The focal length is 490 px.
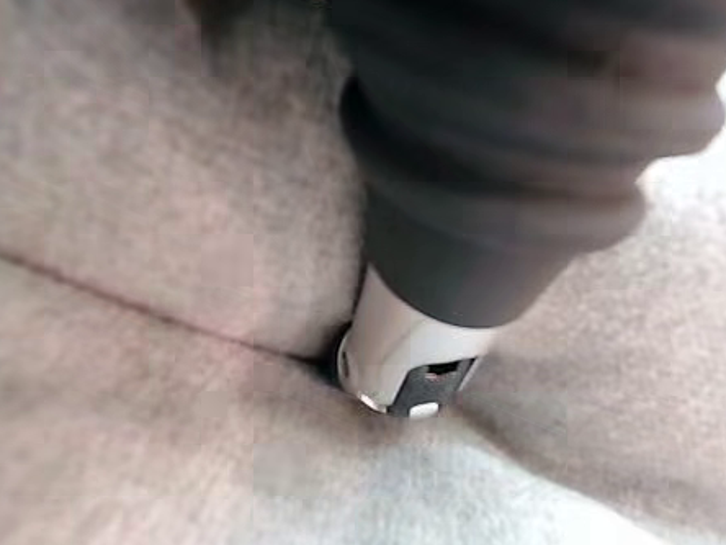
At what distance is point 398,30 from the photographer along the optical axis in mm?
56

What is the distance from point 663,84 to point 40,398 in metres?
0.101

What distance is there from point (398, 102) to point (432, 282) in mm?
29

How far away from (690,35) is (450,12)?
0.026 m

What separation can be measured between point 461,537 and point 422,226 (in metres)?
0.055

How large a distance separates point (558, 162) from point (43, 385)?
8.8 centimetres

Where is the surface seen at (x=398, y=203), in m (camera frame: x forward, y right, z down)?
(0.071, 0.005, -0.010)

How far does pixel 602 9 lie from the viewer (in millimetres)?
49

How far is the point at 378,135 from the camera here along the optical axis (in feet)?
0.221

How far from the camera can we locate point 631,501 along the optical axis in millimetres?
97

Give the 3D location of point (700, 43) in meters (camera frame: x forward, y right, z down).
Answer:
(0.053, 0.037, -0.025)

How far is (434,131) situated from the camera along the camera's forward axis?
0.061 meters

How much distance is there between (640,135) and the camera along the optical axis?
6.0 cm

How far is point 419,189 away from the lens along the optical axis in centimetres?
6.7

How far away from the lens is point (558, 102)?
0.056 meters

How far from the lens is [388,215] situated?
0.252ft

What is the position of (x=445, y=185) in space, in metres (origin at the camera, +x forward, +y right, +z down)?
(0.065, 0.011, -0.012)

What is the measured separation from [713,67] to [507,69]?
0.080 feet
